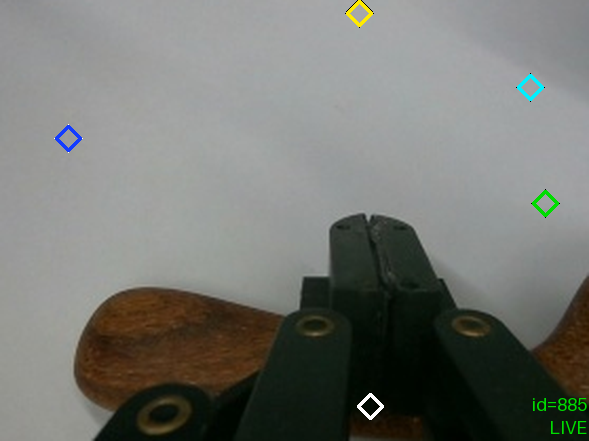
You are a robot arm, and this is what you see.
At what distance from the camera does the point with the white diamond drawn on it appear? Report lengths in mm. 78
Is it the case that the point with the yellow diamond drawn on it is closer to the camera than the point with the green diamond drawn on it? No
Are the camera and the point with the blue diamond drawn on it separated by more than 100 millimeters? Yes
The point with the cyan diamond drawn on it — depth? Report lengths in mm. 147
